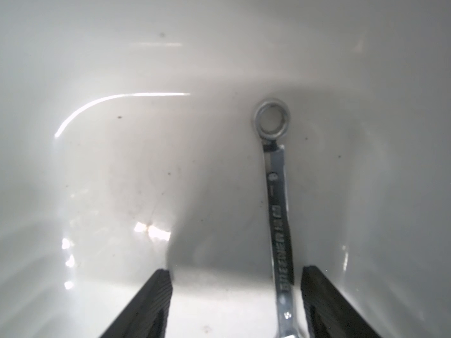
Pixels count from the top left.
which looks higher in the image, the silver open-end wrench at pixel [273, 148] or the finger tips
the silver open-end wrench at pixel [273, 148]
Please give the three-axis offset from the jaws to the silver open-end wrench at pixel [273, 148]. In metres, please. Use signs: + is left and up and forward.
(-0.018, 0.049, 0.018)
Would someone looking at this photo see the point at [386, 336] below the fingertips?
yes
